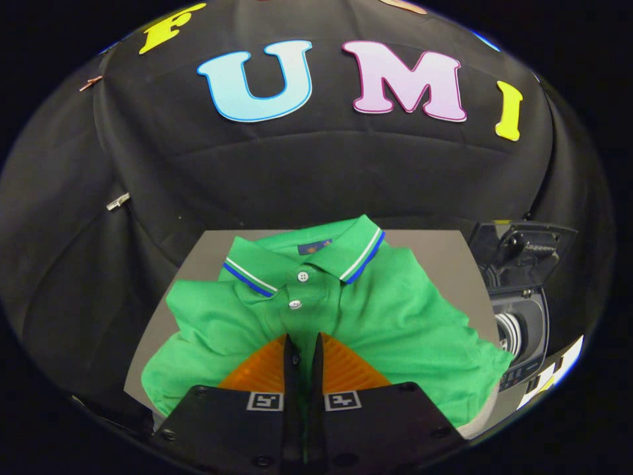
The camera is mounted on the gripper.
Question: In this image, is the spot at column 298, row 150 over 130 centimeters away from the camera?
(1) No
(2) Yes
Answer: 1

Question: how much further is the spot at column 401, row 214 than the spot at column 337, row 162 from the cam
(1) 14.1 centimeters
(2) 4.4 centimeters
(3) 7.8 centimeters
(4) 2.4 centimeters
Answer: 1

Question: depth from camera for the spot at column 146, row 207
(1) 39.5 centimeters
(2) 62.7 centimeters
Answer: 2

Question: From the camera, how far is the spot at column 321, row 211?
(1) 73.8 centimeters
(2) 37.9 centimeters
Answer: 1

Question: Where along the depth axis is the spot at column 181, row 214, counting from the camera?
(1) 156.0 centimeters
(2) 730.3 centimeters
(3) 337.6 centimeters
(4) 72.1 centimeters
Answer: 4

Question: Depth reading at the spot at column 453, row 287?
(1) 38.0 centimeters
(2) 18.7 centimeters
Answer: 2

